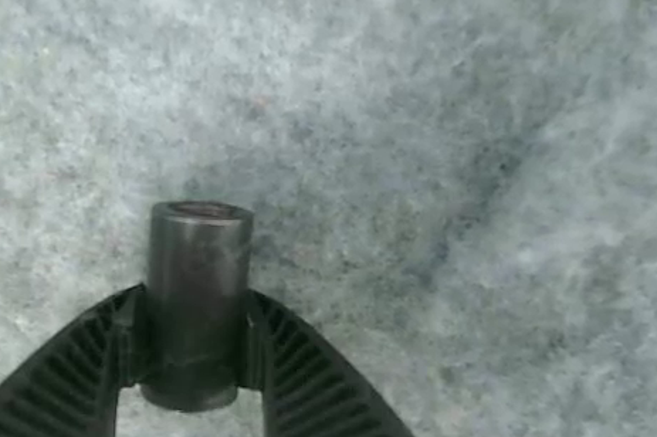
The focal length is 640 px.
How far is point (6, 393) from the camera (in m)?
0.09
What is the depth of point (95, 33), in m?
0.12
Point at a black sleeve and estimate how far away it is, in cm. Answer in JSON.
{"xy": [202, 239], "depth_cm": 10.8}
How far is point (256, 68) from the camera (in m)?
0.12
